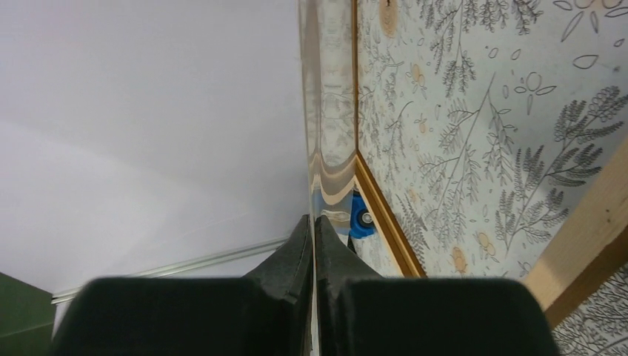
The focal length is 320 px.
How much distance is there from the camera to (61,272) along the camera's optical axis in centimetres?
93.8

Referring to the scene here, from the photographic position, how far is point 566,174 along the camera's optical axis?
0.134m

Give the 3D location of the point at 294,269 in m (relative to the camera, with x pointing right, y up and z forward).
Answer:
(-0.006, -0.023, 0.082)

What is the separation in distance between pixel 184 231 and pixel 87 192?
0.924 feet

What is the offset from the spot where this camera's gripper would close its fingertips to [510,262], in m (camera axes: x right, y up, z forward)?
(0.113, -0.029, 0.035)

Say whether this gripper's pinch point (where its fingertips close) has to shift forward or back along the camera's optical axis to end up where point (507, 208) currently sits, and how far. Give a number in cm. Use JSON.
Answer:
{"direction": "forward", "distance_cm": 2.6}

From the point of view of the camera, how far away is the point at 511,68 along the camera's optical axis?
0.494 ft

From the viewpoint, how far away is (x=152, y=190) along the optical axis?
74.4 centimetres

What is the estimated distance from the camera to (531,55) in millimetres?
138

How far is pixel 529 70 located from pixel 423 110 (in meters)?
0.106

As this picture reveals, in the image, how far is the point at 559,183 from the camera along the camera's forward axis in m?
0.138

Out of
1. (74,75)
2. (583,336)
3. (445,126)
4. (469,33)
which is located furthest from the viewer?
(74,75)

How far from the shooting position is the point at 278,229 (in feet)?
3.463

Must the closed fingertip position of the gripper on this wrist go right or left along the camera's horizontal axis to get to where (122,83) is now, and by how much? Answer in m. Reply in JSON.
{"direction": "left", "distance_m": 0.316}

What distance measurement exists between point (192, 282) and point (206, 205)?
0.859m

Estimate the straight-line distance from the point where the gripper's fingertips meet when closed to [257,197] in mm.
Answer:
743

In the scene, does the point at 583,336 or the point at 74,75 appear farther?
the point at 74,75

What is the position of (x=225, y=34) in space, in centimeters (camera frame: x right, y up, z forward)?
(-14.2, 22.8, 49.4)

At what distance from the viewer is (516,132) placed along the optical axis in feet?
0.512

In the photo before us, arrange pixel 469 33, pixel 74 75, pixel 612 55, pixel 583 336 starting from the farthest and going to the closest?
pixel 74 75, pixel 469 33, pixel 583 336, pixel 612 55

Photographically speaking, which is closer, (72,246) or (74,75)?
(74,75)

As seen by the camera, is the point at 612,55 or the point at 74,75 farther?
the point at 74,75

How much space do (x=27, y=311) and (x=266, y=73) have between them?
164.5 centimetres

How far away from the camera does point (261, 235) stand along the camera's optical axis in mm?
1058

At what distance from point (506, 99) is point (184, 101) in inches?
21.31

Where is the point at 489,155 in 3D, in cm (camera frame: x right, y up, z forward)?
(9.8, 1.5, 18.0)

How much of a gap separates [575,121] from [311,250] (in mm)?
115
